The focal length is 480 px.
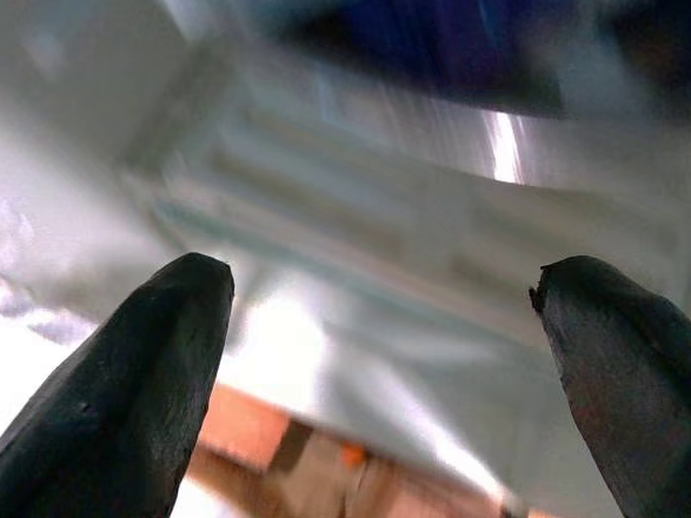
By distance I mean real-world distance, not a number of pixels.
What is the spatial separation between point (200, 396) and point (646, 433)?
70mm

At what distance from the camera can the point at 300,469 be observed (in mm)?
637

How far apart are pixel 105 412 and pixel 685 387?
74 millimetres

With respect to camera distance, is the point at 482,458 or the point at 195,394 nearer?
the point at 195,394

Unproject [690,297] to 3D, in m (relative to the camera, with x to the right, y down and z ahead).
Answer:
(0.180, 0.020, 0.243)

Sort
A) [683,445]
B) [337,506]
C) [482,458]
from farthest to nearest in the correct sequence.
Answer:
1. [337,506]
2. [482,458]
3. [683,445]

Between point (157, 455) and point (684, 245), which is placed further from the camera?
point (684, 245)

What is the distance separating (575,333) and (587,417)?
0.015m

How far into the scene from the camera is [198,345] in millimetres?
80

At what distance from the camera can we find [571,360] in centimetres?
8.8

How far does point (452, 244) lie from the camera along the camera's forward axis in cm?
25.1

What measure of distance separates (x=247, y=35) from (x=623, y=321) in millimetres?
276

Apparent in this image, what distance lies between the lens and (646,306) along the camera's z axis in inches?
2.86

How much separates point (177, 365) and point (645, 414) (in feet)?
0.226

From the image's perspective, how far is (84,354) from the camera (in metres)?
0.066

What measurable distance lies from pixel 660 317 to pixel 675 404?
0.014m

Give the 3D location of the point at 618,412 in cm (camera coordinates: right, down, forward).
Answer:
(4.3, 2.4, 7.4)

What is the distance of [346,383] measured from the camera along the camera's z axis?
0.446 m

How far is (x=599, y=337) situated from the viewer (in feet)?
0.256

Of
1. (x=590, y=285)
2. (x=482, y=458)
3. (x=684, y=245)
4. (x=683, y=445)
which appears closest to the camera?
(x=683, y=445)

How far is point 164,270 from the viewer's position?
0.281 ft

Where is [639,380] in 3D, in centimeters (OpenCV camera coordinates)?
(4.3, 1.8, 6.8)

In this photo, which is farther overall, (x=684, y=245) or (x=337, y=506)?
(x=337, y=506)
